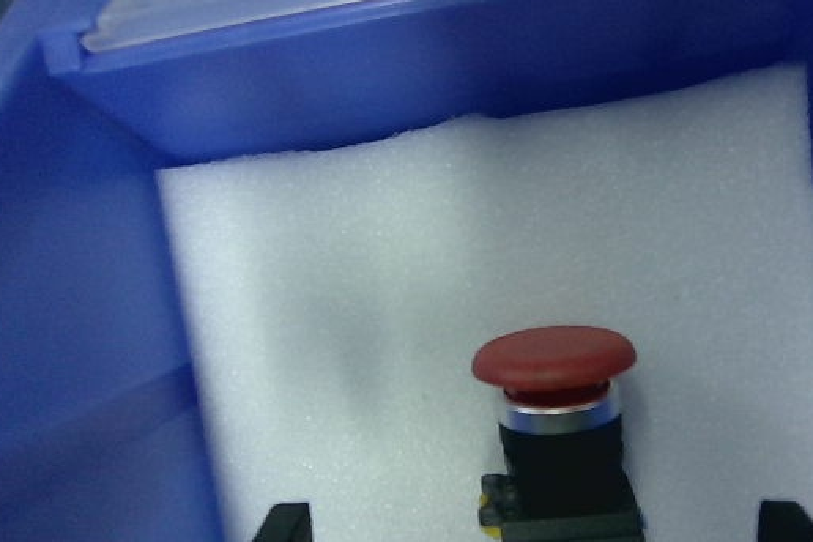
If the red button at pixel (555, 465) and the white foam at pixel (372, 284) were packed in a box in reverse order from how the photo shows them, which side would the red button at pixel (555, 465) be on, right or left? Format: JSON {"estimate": "left"}
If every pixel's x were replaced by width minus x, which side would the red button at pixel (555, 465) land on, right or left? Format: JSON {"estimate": "left"}
